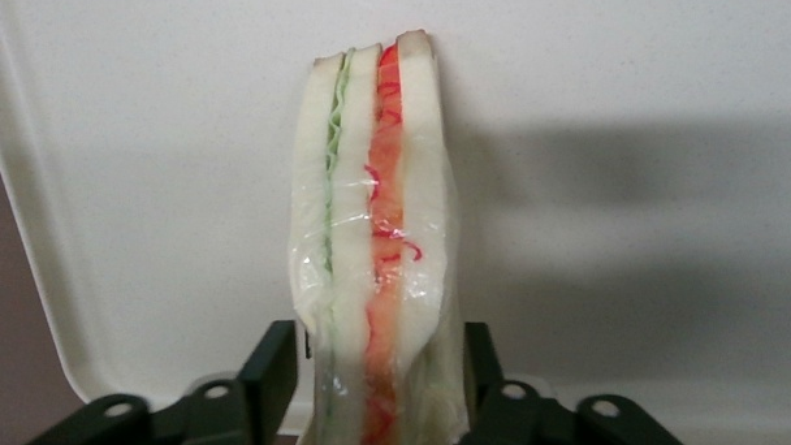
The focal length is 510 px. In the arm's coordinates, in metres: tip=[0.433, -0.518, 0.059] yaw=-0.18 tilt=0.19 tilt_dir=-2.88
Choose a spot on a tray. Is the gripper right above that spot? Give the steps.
Tray: pixel (629, 18)
Going straight down, the gripper lands at: (382, 344)
Gap right in the picture ≈ 0.079 m
Gap up in the picture ≈ 0.103 m
Picture right, in the arm's axes = (cos(yaw), sin(yaw)) = (cos(-0.18), sin(-0.18)) = (0.984, -0.179)
Picture up, in the arm's axes = (-sin(yaw), cos(yaw)) = (0.179, 0.984)
Move = gap right × picture right + gap up × picture up = 0.079 × (0.984, -0.179) + 0.103 × (0.179, 0.984) = (0.096, 0.087) m
Target = tip + move = (0.433, -0.518) + (0.096, 0.087) = (0.529, -0.431) m
Distance to move = √(0.096² + 0.087²) = 0.130 m
Lined up (within 0.02 m)? 0.130 ≥ 0.02, so no
